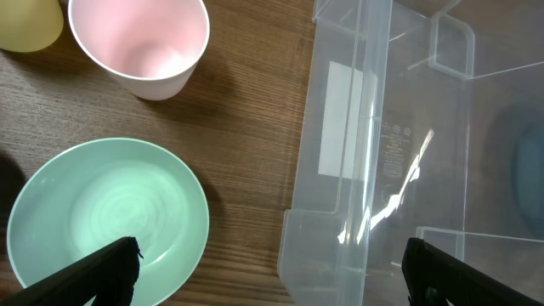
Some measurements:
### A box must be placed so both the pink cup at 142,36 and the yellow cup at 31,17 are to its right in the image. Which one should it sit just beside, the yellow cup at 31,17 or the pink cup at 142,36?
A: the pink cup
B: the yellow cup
B: the yellow cup

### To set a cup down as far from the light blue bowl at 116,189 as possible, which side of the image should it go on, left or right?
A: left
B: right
B: right

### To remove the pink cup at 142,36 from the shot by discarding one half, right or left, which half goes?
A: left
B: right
A: left

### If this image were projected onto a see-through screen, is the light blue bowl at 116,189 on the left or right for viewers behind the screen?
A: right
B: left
A: right

